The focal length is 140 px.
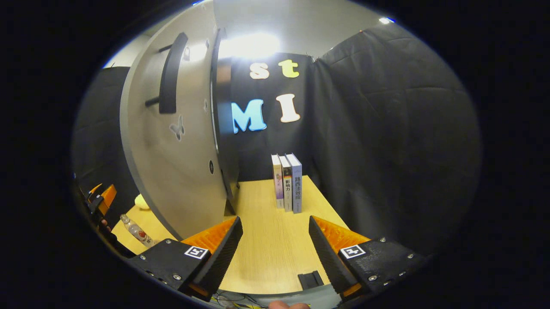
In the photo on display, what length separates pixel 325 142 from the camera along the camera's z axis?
1052 mm

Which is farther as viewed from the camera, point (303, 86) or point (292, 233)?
point (303, 86)

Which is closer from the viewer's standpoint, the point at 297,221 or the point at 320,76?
the point at 297,221

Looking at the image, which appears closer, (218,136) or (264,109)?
(218,136)

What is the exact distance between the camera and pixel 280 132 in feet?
3.646

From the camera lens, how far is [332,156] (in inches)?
39.31

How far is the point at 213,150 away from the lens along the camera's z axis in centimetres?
40.2

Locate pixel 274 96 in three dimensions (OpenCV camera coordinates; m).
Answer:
(-0.013, -0.611, 1.102)

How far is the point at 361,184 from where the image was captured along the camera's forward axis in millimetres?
756

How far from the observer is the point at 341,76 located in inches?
31.59

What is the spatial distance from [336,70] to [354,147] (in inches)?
29.47

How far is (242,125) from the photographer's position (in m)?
1.050

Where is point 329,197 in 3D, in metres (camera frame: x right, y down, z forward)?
(0.443, 0.370, 1.024)

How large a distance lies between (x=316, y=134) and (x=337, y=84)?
52.9 centimetres

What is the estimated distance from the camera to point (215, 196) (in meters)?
0.368

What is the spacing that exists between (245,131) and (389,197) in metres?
1.135

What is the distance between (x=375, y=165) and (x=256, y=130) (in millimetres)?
900
